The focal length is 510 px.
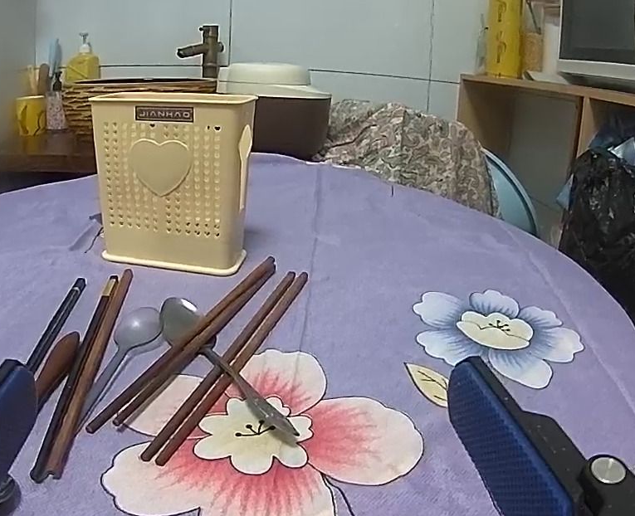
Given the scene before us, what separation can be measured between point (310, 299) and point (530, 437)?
0.341m

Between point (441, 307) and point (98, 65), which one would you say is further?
point (98, 65)

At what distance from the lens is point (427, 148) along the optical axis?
1.026 metres

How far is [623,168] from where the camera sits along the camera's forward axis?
2.373 ft

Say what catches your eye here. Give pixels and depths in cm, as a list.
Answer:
- round purple table (405,262): 50.5 cm
- microwave (629,21): 78.5 cm
- cream perforated utensil holder (171,185): 42.0 cm
- dark chopstick (53,324): 33.0 cm

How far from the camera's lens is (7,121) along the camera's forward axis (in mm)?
1135

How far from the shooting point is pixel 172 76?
1341 millimetres

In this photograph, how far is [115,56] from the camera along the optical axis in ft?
4.250

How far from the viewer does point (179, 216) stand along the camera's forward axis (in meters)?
0.432

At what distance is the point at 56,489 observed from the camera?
0.660ft

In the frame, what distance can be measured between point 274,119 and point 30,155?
0.521 metres

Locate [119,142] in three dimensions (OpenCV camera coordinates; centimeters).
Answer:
(-16.9, -9.9, 40.8)

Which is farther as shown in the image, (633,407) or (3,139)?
(3,139)

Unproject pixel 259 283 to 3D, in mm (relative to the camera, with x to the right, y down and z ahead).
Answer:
(-49, 22, 433)

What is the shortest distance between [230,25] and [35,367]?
125.8 centimetres

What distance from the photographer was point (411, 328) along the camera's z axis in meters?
0.387

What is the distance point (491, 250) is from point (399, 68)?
40.11 inches

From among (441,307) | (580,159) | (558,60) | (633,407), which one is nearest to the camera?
(633,407)
